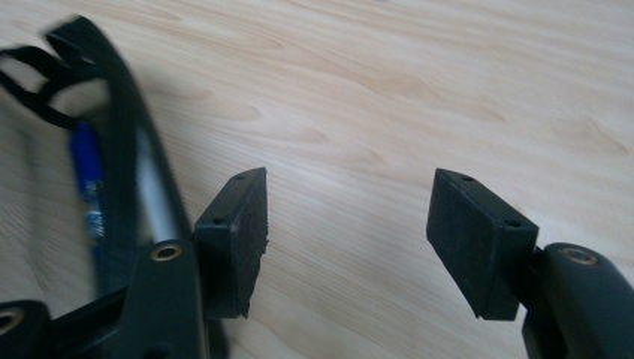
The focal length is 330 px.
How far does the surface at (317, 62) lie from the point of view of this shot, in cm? 23.7
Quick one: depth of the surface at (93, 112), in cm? 22.8
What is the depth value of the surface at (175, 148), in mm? 210
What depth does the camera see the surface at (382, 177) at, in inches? 7.5
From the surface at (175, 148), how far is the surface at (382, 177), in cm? 13.2
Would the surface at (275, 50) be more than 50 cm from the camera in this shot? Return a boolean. false
